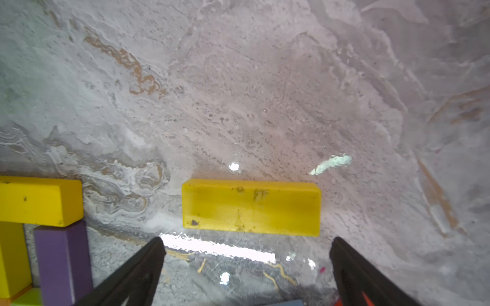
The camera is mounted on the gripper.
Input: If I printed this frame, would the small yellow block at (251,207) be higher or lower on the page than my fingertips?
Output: Higher.
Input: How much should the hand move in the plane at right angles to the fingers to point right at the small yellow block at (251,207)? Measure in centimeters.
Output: 0.4 cm right; 0.7 cm up.
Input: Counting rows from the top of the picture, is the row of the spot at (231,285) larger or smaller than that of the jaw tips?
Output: Larger.
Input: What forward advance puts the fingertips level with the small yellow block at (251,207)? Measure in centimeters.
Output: 2.2 cm.
